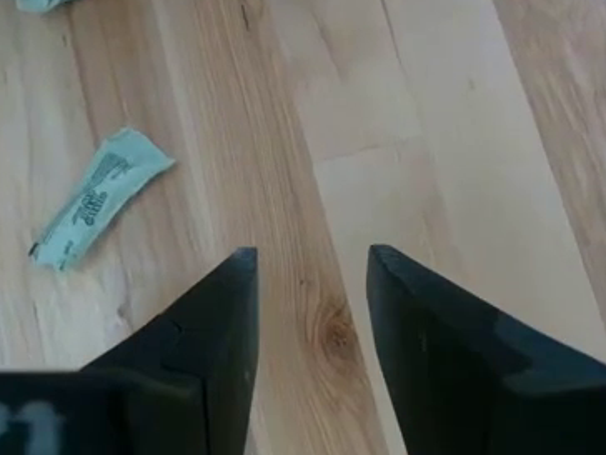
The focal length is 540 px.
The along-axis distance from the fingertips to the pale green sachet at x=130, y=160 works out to 3.6 in.
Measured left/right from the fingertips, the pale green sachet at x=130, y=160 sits 2.4 in left.
